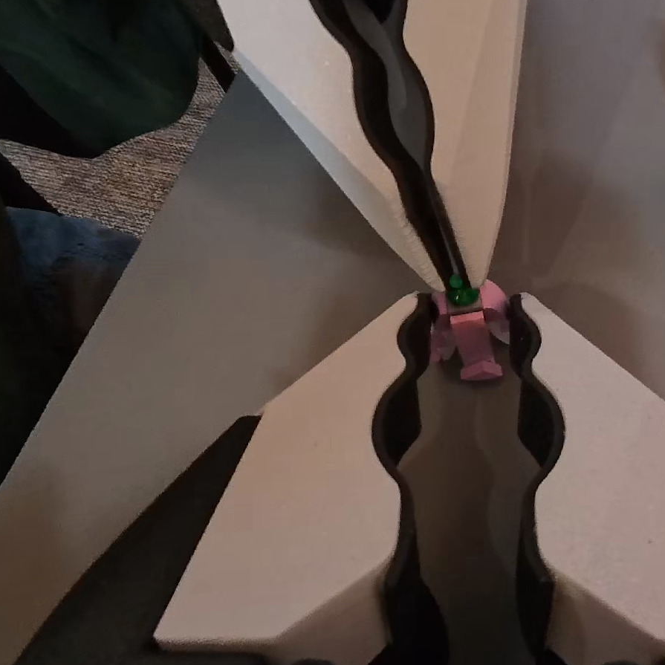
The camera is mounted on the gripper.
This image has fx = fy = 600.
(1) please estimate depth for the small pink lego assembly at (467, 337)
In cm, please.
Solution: 13.9 cm
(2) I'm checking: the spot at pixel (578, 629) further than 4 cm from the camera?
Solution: yes
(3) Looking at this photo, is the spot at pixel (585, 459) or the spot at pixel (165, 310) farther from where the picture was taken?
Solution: the spot at pixel (165, 310)
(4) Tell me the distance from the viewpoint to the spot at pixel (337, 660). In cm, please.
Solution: 6.9 cm
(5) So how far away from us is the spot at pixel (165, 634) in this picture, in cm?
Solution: 6.9 cm
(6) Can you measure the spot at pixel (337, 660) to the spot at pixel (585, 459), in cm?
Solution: 4.2 cm
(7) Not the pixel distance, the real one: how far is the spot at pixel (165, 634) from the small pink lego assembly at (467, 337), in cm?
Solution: 9.1 cm
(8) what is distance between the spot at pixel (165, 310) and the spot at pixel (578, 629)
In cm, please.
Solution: 16.2 cm
